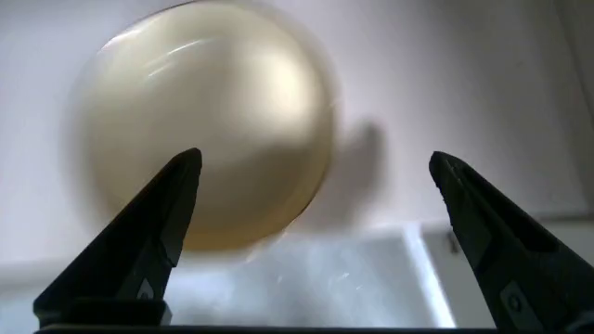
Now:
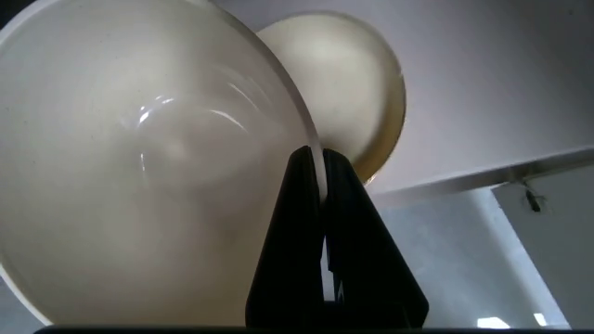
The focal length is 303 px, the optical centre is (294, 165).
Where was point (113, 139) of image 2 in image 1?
out of view
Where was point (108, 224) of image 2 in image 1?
out of view
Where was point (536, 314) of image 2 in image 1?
out of view
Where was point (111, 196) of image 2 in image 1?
out of view
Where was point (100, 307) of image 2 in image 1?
out of view
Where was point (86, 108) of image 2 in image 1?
out of view
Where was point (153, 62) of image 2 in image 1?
out of view
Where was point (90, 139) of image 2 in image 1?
out of view
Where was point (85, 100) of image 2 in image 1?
out of view
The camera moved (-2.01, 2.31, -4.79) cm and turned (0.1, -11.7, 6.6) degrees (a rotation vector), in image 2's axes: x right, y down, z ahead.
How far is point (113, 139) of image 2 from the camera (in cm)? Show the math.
Match in image 1: out of view, so can't triangulate
Depth ≈ 16.6 cm
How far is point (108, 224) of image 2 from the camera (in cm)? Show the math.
Match in image 1: out of view, so can't triangulate
Depth ≈ 16.5 cm
